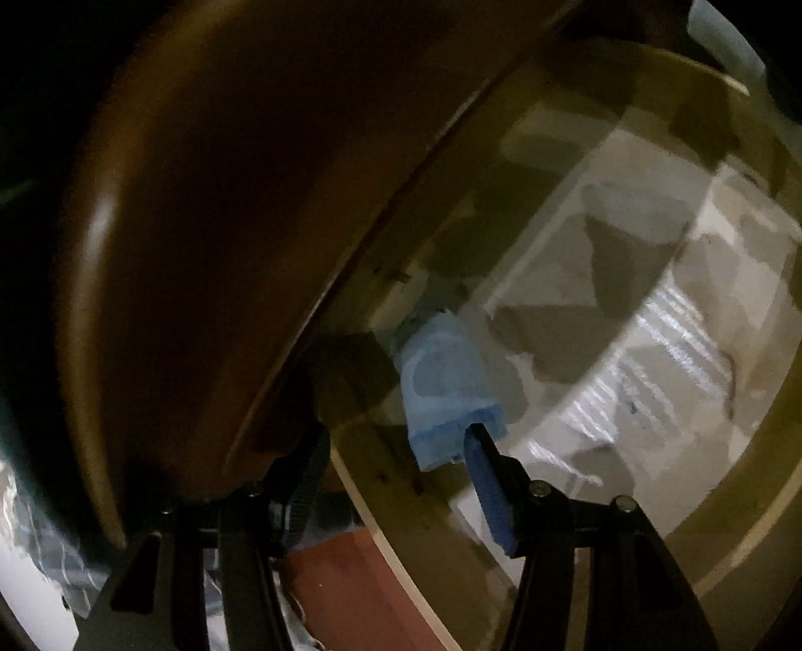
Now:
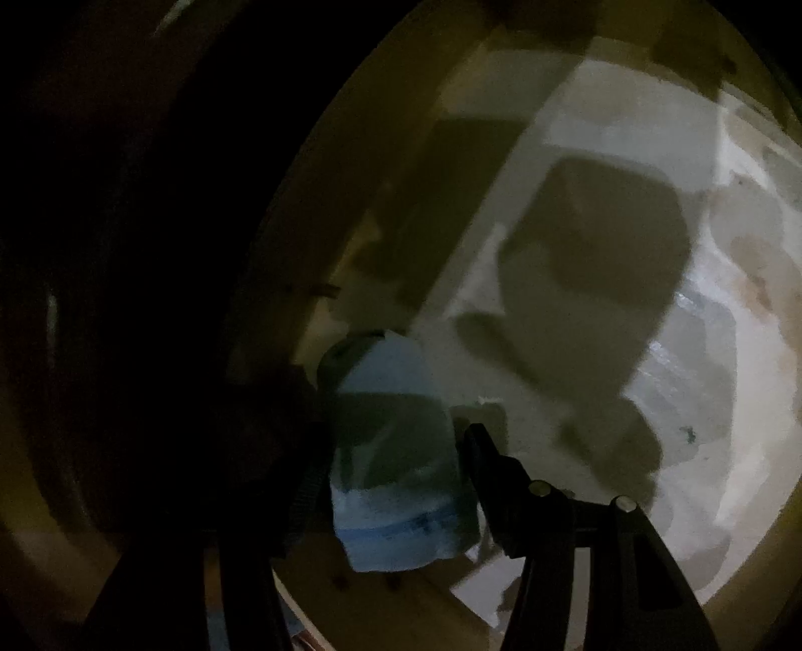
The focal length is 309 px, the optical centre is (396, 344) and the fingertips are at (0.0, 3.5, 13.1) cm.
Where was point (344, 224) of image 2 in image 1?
[422, 232]
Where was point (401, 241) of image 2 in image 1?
[462, 251]
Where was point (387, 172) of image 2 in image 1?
[457, 199]
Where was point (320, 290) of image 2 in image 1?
[397, 276]
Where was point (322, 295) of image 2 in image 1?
[398, 280]
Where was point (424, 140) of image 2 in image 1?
[486, 178]
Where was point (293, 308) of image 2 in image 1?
[377, 286]
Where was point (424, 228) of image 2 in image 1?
[479, 245]
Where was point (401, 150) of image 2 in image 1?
[470, 184]
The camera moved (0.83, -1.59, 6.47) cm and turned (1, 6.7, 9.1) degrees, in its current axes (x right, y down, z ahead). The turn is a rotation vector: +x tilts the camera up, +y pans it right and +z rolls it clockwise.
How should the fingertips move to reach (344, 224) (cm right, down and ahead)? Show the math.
Same point in image 1: (422, 232)
Lens distortion: too large to triangulate
Depth by eye ~ 16.0 cm
Right of the camera ~ -2.9 cm
Down from the camera ~ -6.6 cm
Offset = (right, down, depth) - fingertips = (-2.9, -6.6, 16.0) - (0.0, 3.5, 13.1) = (-2.9, -10.1, 2.9) cm
Between the fingers? no
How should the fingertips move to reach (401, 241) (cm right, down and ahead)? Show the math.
Same point in image 1: (462, 251)
Lens distortion: too large to triangulate
Depth by eye ~ 15.7 cm
Right of the camera ~ 0.3 cm
Down from the camera ~ -5.5 cm
Offset = (right, down, depth) - fingertips = (0.3, -5.5, 15.7) - (0.0, 3.5, 13.1) = (0.3, -9.0, 2.6) cm
Between the fingers? no
